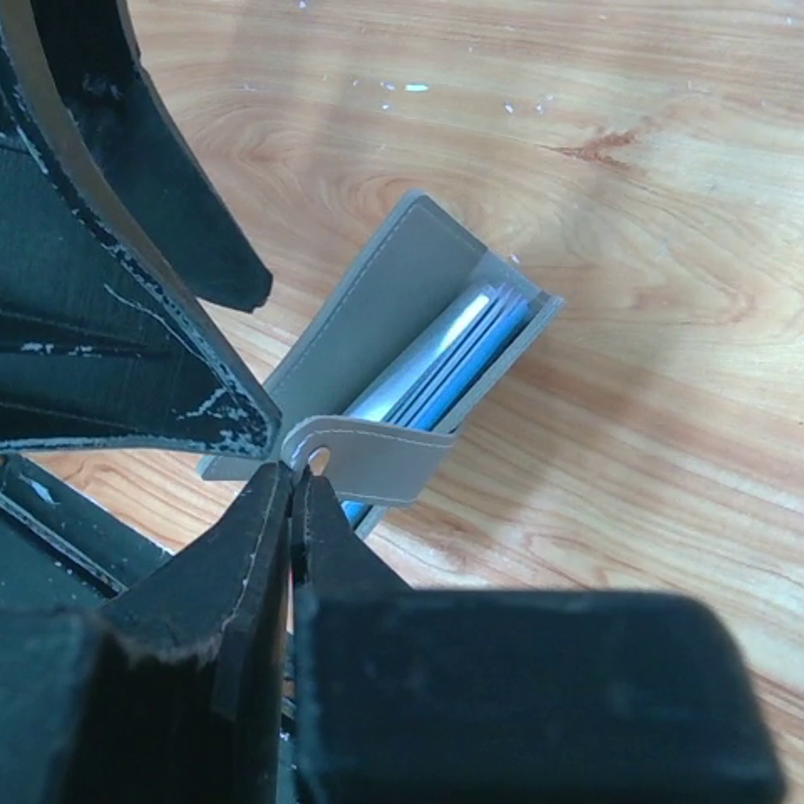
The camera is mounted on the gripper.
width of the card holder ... 47 mm
